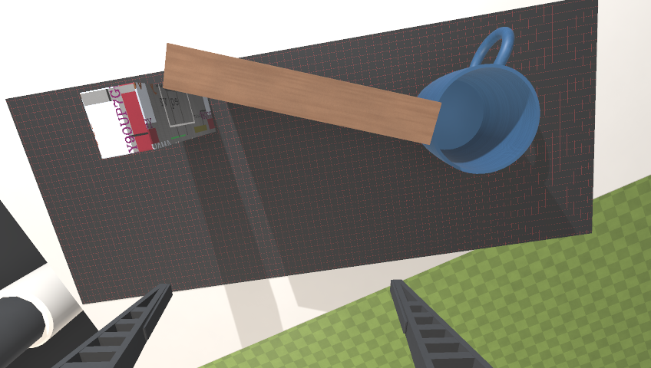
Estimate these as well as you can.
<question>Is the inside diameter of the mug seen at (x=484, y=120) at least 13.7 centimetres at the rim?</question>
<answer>no</answer>
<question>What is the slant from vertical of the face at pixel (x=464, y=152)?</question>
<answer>~6°</answer>
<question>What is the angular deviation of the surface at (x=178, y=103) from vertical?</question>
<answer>~0°</answer>
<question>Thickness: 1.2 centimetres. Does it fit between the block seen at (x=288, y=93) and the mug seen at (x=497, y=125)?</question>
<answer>no</answer>
